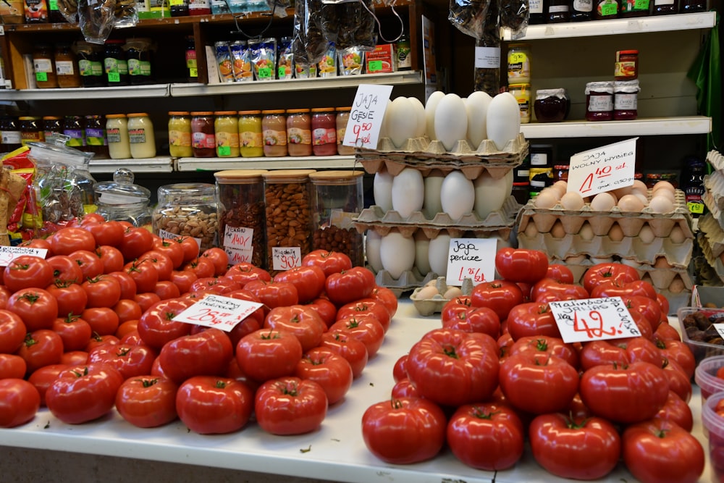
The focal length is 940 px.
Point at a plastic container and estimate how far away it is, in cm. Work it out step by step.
Location: (242, 215)
Endpoints: (237, 169), (247, 262)
Size in the image = sqrt((247 - 237)**2 + (262 - 169)**2) = 94 px
Actual size ~ 17.4 cm
Distance = focal length * actual size / size in the image = 940 * 17.4 / 94 = 174.0 cm
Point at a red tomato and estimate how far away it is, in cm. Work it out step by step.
Location: (454, 366)
Endpoints: (406, 363), (497, 369)
Size in the image = sqrt((497 - 406)**2 + (369 - 363)**2) = 91 px
Actual size ~ 10.9 cm
Distance = focal length * actual size / size in the image = 940 * 10.9 / 91 = 112.6 cm
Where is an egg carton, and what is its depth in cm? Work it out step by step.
Location: (612, 247)
Endpoints: (518, 241), (691, 253)
Size in the image = sqrt((691 - 518)**2 + (253 - 241)**2) = 173 px
Actual size ~ 28.2 cm
Distance = focal length * actual size / size in the image = 940 * 28.2 / 173 = 153.2 cm
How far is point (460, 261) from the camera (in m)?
1.55
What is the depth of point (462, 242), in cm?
155.6
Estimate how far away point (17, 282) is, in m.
1.32
